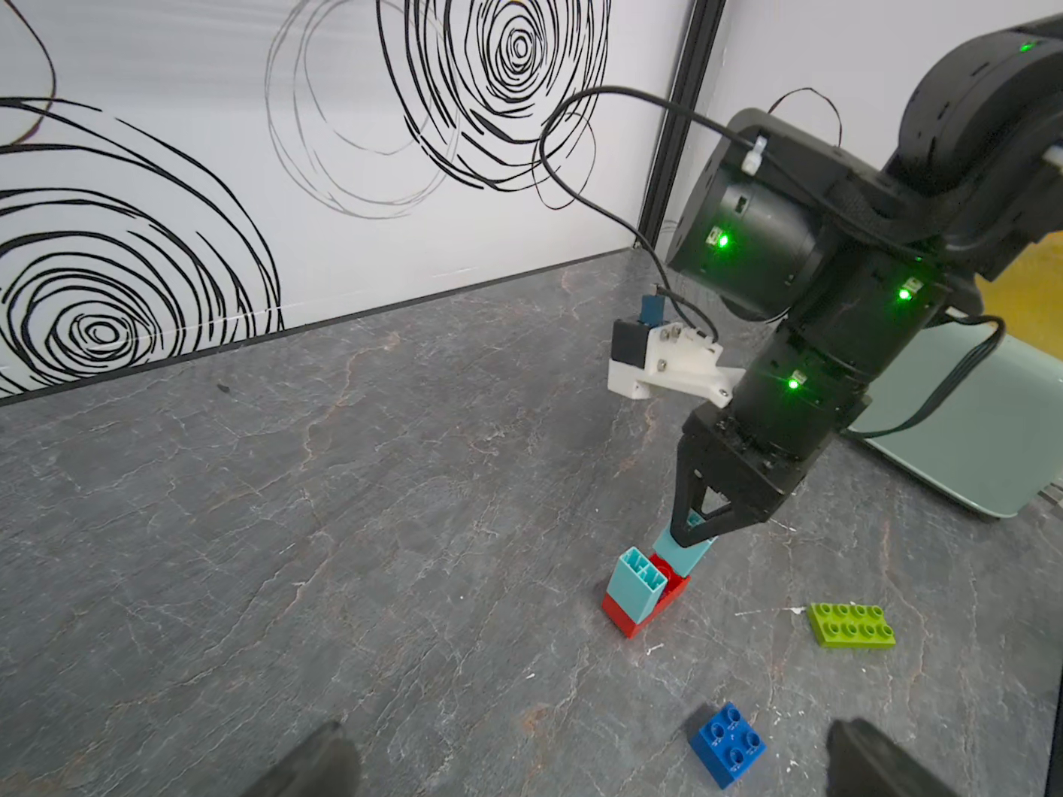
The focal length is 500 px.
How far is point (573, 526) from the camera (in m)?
0.424
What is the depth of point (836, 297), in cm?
23.7
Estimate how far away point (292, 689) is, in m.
0.296
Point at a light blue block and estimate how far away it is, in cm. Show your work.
Location: (637, 584)
Opposite edges: (615, 565), (655, 604)
Size in the image = sqrt((655 - 615)**2 + (604 - 565)**2) = 56 px
Physical size ~ 3.5 cm
Distance = focal length * physical size / size in the image = 500 * 3.5 / 56 = 31.2 cm
